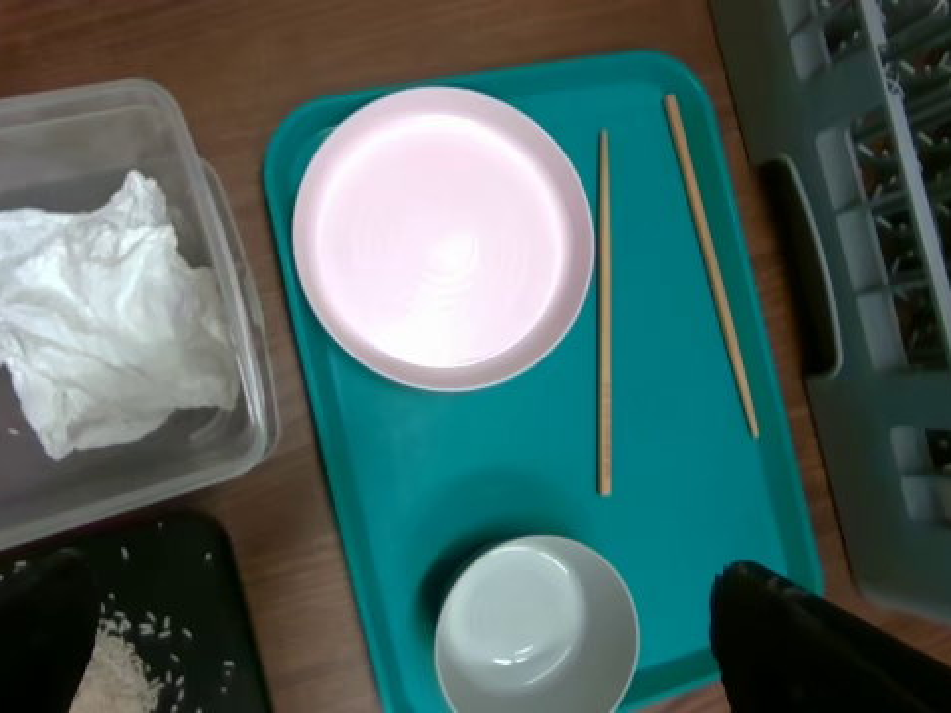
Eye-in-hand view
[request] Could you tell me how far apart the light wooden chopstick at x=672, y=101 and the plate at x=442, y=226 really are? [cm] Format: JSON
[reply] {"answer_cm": 18.8}
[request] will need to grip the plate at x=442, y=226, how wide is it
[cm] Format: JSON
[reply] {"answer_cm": 18.6}
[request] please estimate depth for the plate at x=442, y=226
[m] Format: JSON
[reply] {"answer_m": 0.408}
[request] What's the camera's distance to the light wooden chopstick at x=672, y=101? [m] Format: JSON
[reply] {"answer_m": 0.441}
